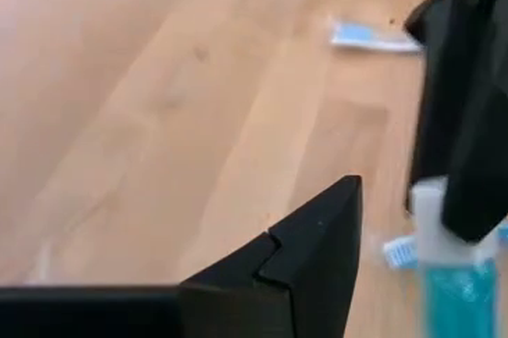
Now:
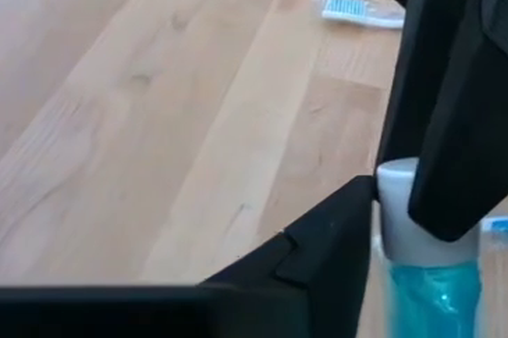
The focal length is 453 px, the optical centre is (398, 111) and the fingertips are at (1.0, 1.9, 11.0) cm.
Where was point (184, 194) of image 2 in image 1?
[211, 207]
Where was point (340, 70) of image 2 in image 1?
[350, 93]
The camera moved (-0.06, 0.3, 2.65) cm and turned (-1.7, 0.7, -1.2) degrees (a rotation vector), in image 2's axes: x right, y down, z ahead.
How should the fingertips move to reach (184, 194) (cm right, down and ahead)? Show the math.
Same point in image 1: (211, 207)
Lens distortion: small
With the camera's turn undone = (211, 207) rotated by (1.7, -0.7, 1.2) degrees = (204, 190)
Parallax in x = 204 − 184 = 20 px
Pixels from centre = 204 − 398 = -194 px
Depth = (focal length × move right − pixels from centre × move ahead) ÷ parallax = (453 × (-0.06) − (-194) × 2.65) ÷ 20 = (-27.18 − (-514.1)) ÷ 20 = 486.92 ÷ 20 = 24.3 cm
Right of the camera ≈ -11.7 cm
Down from the camera ≈ 4.5 cm
Offset = (right, down, depth) − fingertips = (-11.7, 4.5, 24.3) − (1.0, 1.9, 11.0) = (-12.7, 2.6, 13.3) cm
If I closed now, would that point be between the fingertips? no
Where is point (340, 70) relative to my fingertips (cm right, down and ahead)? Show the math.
Same point in image 1: (350, 93)
Lens distortion: small
With the camera's turn undone = (350, 93) rotated by (1.7, -0.7, 1.2) degrees = (345, 78)
Parallax in y = 78 − 70 = 8 px, too small to triangulate
Depth by eye ≈ 30.2 cm
Right of the camera = (x − centre x) × depth ÷ focal length = (340 − 398) × 30.2 ÷ 453 = -3.9 cm
Down from the camera = (y − centre y) × depth ÷ focal length = (70 − 111) × 30.2 ÷ 453 = -2.7 cm
Offset = (right, down, depth) − fingertips = (-3.9, -2.7, 30.2) − (1.0, 1.9, 11.0) = (-4.9, -4.6, 19.2) cm
If I closed now, would that point be between the fingertips? no
